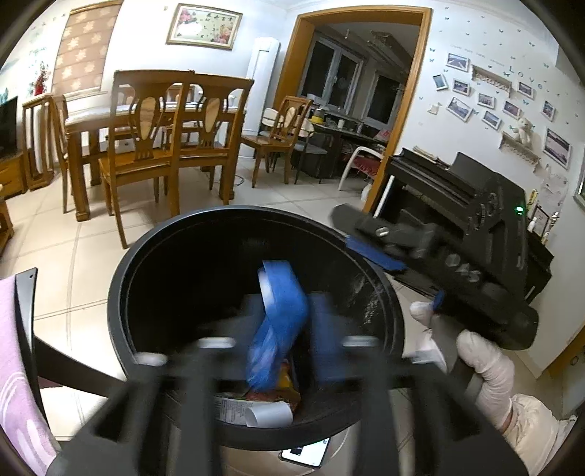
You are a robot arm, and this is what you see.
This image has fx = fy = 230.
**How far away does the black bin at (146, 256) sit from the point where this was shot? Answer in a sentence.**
In camera coordinates, the black bin at (146, 256) has a depth of 0.201 metres.

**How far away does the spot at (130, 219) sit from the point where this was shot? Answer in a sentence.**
In camera coordinates, the spot at (130, 219) has a depth of 1.352 metres.

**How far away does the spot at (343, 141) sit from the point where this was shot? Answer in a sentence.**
In camera coordinates, the spot at (343, 141) has a depth of 2.895 metres.

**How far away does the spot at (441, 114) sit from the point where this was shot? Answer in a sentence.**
In camera coordinates, the spot at (441, 114) has a depth of 1.279 metres.

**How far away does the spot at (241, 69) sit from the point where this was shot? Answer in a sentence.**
In camera coordinates, the spot at (241, 69) has a depth of 2.533 metres.

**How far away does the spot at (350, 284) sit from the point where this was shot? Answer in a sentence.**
In camera coordinates, the spot at (350, 284) has a depth of 0.269 metres.

